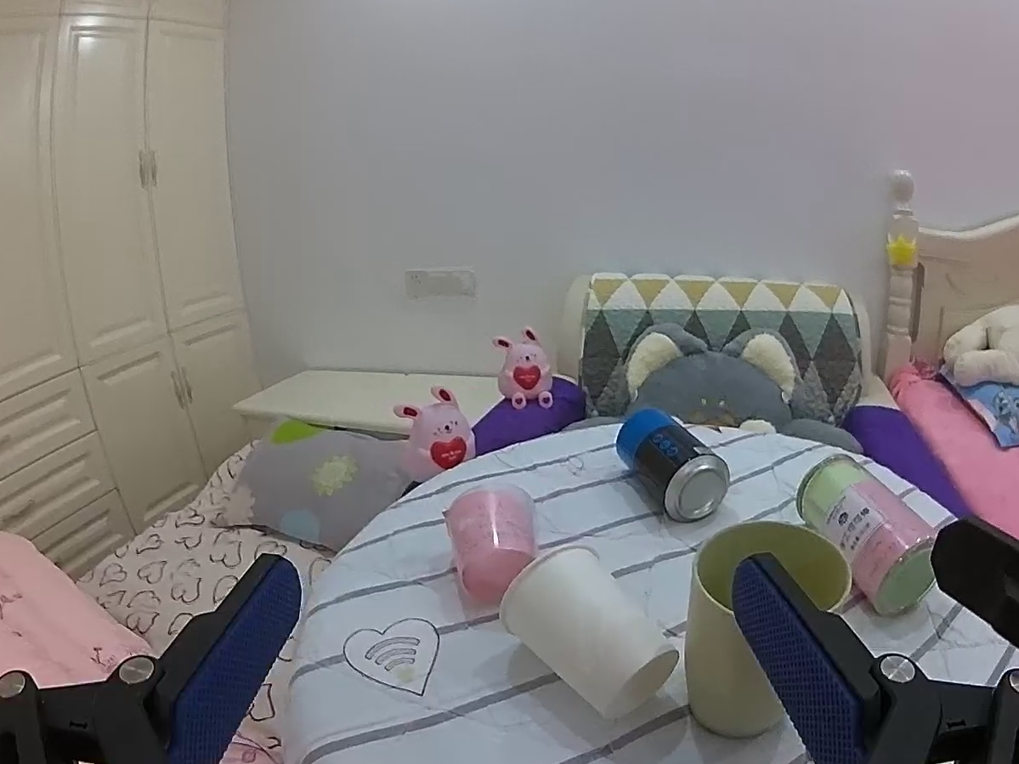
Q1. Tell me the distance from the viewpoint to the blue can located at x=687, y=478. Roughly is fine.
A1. 406 mm.

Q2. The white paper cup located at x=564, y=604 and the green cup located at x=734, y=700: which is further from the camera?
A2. The white paper cup.

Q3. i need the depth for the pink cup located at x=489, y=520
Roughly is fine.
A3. 358 mm.

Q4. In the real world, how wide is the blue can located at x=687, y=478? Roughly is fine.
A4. 59 mm.

